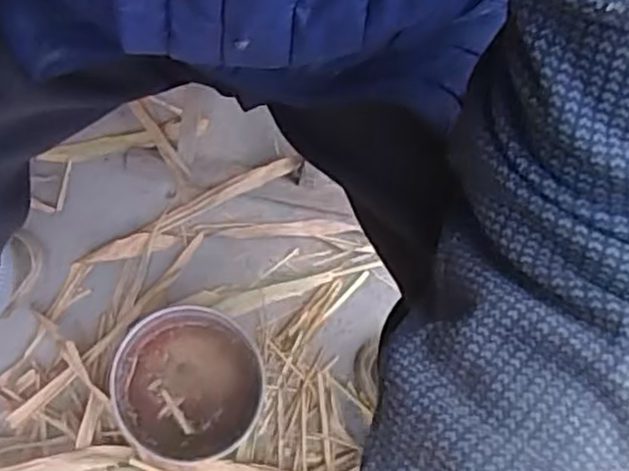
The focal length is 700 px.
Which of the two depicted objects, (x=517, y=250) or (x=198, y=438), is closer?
(x=517, y=250)

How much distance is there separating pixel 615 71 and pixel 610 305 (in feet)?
0.278

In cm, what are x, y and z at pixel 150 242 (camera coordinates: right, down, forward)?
(-19.9, 0.8, 83.5)

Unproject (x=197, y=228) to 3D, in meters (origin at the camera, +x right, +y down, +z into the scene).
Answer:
(-0.146, -0.008, 0.856)

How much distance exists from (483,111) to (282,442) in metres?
0.565

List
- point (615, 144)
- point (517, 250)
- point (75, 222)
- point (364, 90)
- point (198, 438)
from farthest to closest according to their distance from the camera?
point (75, 222)
point (198, 438)
point (364, 90)
point (517, 250)
point (615, 144)

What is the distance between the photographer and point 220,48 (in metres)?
0.312

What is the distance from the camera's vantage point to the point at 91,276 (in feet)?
2.692

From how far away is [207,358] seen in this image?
0.793 m

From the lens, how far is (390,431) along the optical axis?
295 mm

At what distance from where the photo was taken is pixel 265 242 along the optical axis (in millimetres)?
871

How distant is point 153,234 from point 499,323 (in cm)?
60.9

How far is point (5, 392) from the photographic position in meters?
0.755

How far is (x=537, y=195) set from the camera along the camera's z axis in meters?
0.287

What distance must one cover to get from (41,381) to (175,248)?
0.219m

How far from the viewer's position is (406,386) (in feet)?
0.976

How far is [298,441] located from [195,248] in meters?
0.254

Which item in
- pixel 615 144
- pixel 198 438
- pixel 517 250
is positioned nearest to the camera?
pixel 615 144

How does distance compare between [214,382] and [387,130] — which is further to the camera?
[214,382]

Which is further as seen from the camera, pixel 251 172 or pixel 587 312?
pixel 251 172

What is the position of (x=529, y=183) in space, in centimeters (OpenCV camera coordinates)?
(8.2, -2.0, 28.8)

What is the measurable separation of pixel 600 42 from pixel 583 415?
0.440ft

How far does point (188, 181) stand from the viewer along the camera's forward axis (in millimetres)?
858
